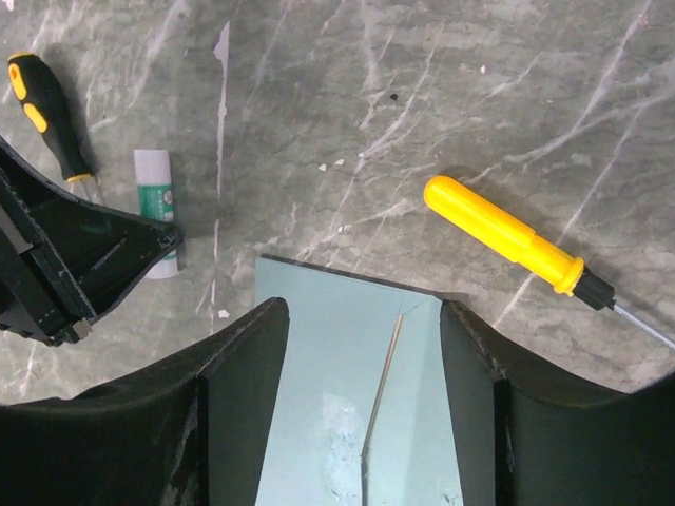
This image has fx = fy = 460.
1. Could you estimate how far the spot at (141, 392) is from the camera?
It's about 7.9 centimetres away.
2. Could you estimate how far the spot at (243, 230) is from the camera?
It's about 28.9 centimetres away.
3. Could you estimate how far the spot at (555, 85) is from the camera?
It's about 19.9 centimetres away.
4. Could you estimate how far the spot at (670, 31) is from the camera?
It's about 17.6 centimetres away.
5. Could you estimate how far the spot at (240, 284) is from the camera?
It's about 29.9 centimetres away.
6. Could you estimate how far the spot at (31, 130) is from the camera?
It's about 35.0 centimetres away.
